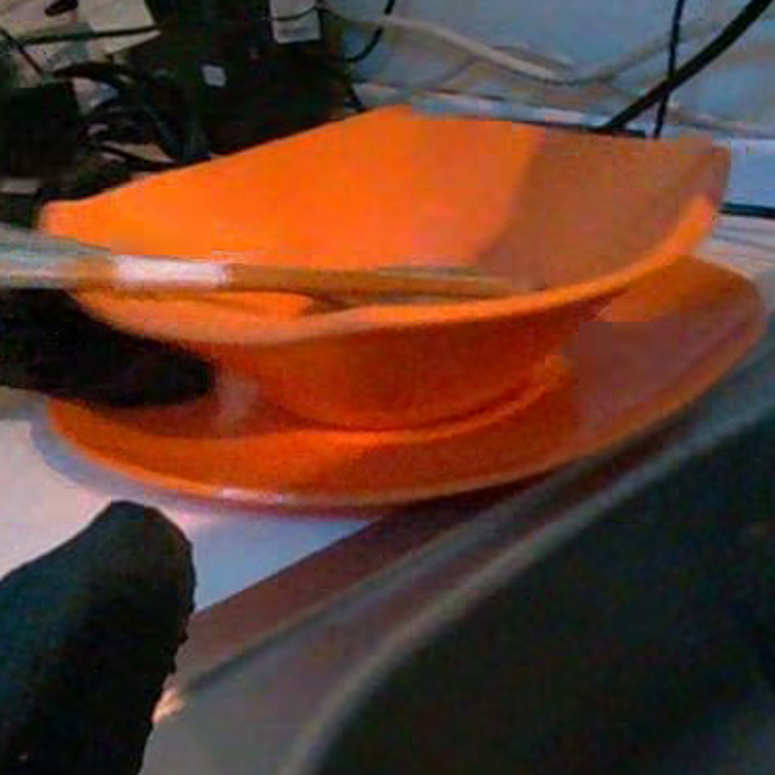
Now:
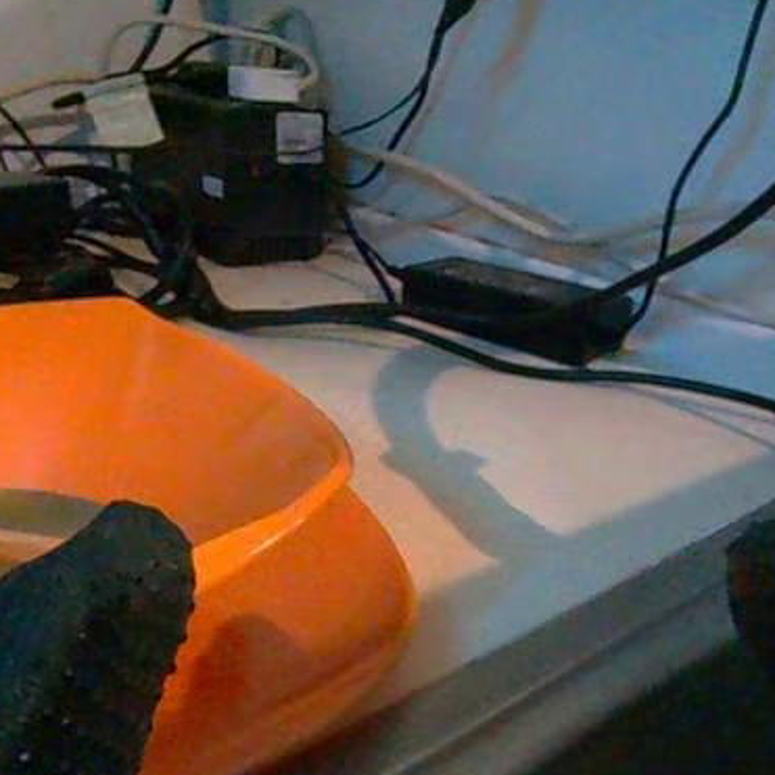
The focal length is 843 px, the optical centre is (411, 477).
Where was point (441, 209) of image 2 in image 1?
[443, 73]
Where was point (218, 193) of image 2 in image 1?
[219, 81]
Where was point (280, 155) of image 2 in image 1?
[277, 34]
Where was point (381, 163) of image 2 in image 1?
[379, 32]
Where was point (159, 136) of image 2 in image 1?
[154, 31]
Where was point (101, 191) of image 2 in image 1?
[107, 91]
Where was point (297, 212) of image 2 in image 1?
[301, 92]
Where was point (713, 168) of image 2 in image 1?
out of view
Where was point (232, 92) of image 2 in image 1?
out of view
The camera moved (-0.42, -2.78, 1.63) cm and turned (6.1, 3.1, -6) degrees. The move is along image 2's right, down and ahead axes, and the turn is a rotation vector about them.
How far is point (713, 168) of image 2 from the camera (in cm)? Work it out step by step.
Match in image 1: out of view, so can't triangulate
Depth ≈ 41.3 cm
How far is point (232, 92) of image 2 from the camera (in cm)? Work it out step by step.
Match in image 1: out of view, so can't triangulate
Depth ≈ 58.4 cm
